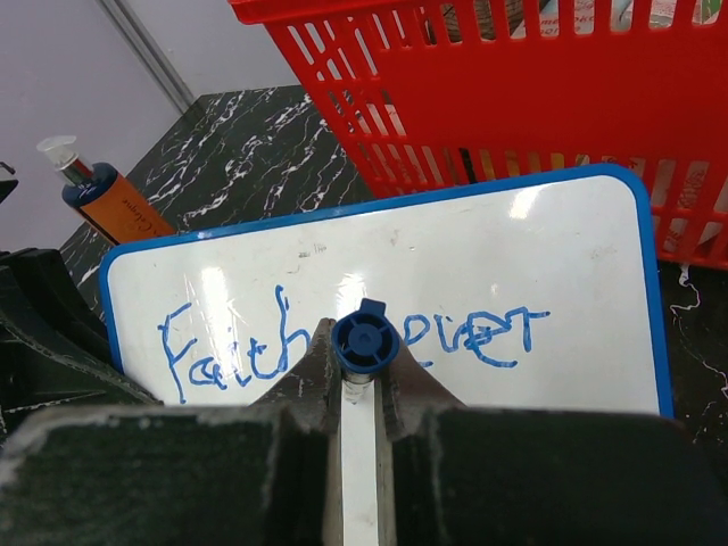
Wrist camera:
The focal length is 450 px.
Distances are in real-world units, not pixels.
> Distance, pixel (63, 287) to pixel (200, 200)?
350 mm
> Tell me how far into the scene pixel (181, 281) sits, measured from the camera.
256 mm
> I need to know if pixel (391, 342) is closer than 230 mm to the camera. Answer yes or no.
Yes
